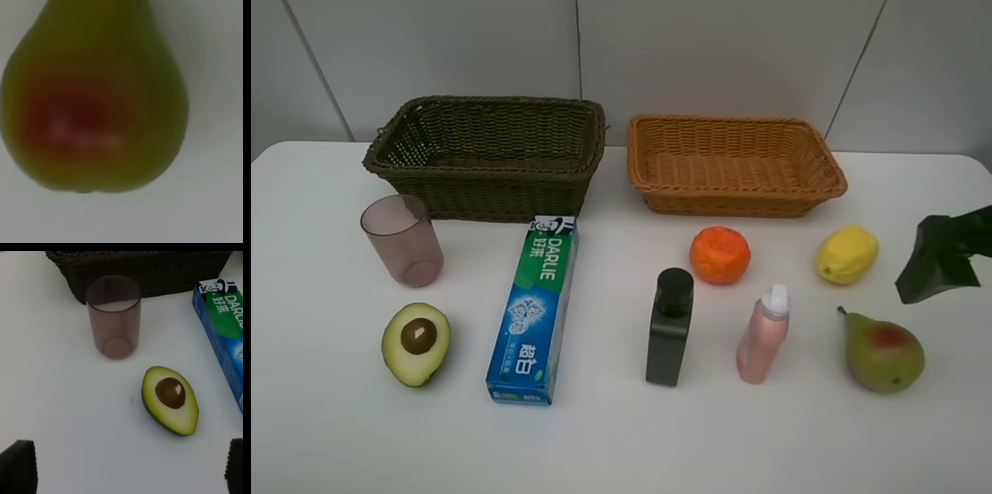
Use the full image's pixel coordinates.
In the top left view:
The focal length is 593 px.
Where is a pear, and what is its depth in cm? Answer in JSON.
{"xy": [92, 80], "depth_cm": 19.8}
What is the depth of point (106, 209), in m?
0.27
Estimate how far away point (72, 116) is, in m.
0.20
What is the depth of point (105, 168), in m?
0.20
